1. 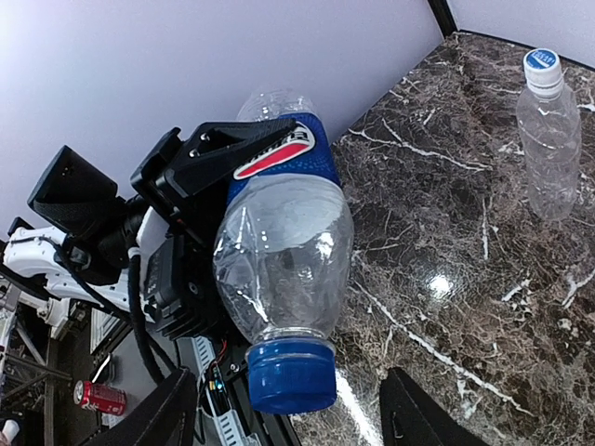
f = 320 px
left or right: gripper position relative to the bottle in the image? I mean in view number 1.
left

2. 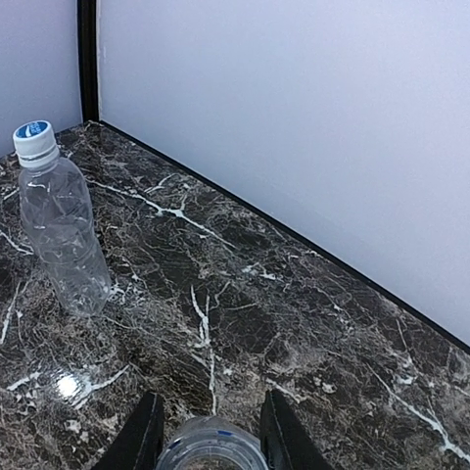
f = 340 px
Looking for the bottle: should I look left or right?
left

